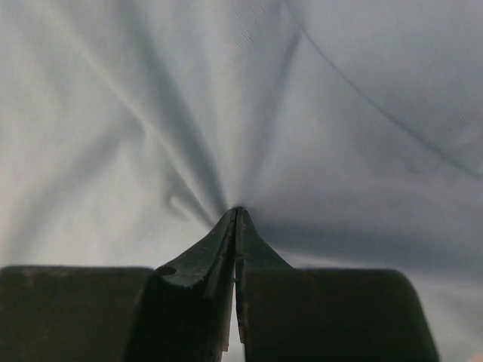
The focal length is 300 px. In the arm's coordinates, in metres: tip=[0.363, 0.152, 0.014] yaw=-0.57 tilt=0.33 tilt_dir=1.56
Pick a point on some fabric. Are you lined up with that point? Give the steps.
Fabric: pixel (327, 116)
Going straight down, the gripper lands at: (237, 212)
Gap right in the image ≈ 0.037 m
Gap up in the image ≈ 0.053 m
Image right, in the arm's axes = (cos(yaw), sin(yaw)) = (cos(-0.57), sin(-0.57)) = (0.842, -0.540)
Image up, in the arm's axes = (-sin(yaw), cos(yaw)) = (0.540, 0.842)
Move = gap right · image right + gap up · image up = 0.037 · (0.842, -0.540) + 0.053 · (0.540, 0.842) = (0.060, 0.025) m
New position = tip + move = (0.363, 0.152) + (0.060, 0.025) = (0.423, 0.177) m
Length of the move = √(0.060² + 0.025²) = 0.065 m
Lined up (within 0.02 m)? 0.065 ≥ 0.02, so no
